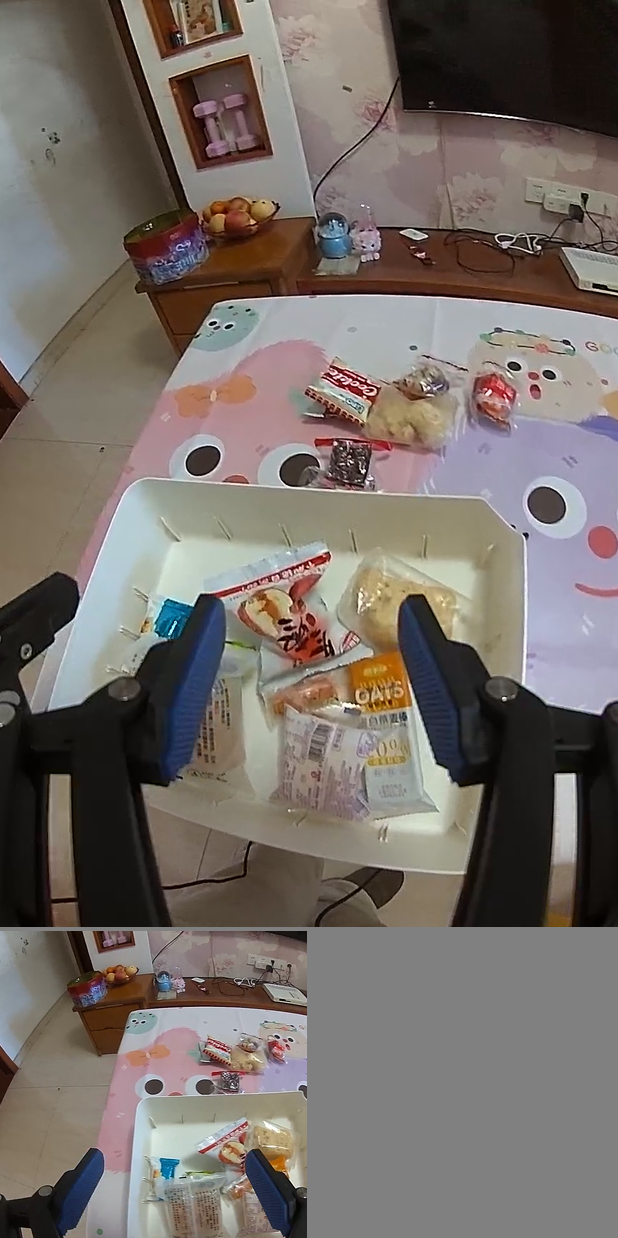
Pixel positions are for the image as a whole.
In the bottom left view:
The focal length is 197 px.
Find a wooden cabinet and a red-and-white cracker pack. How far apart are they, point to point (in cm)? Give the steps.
Wooden cabinet: at (113, 1010), depth ≈ 108.9 cm
Red-and-white cracker pack: at (216, 1050), depth ≈ 42.3 cm
Gap in the image plane ≈ 63.8 cm
Depth gap = 108.9 - 42.3 = 66.6 cm
Distance = sqrt(gap in the image plane^2 + depth gap^2) = sqrt(63.8^2 + 66.6^2) = 92.2 cm
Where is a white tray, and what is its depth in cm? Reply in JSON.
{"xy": [237, 1102], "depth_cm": 31.9}
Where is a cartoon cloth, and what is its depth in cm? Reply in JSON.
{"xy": [167, 1061], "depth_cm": 46.7}
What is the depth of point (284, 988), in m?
1.152
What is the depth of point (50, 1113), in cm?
121.4
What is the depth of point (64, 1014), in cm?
196.3
